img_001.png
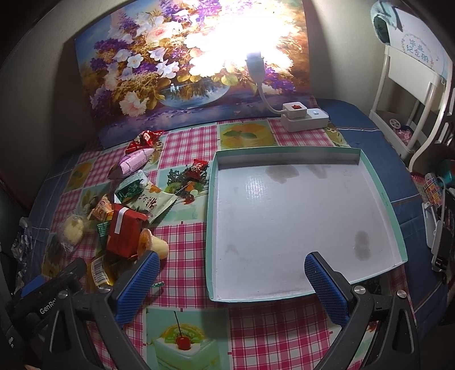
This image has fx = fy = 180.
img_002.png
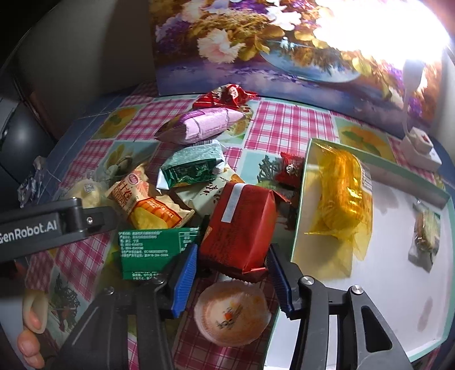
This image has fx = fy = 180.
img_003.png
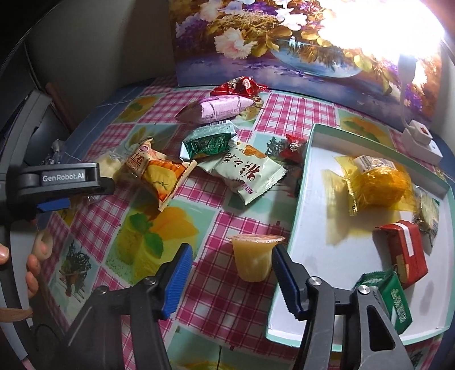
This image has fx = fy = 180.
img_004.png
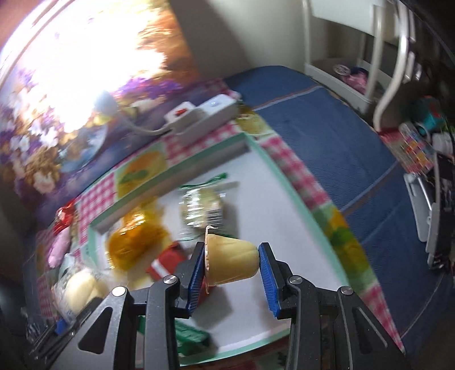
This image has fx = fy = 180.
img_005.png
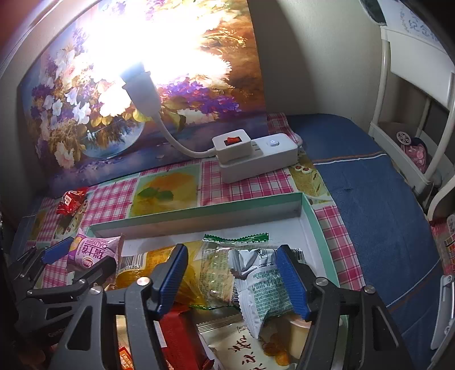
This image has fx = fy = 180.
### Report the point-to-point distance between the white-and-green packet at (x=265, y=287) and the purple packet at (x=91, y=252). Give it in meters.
0.173 m

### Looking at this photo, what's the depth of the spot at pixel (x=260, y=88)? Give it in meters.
0.222 m

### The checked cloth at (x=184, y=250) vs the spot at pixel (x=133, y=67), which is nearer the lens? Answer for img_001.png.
the checked cloth at (x=184, y=250)

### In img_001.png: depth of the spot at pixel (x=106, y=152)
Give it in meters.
0.401 m

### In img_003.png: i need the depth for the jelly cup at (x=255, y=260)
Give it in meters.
0.122 m

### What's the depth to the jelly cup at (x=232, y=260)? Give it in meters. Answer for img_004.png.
0.106 m

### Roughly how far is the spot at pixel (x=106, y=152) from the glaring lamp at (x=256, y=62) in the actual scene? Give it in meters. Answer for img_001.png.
0.450 m

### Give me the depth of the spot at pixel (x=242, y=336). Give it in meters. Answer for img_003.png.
0.120 m

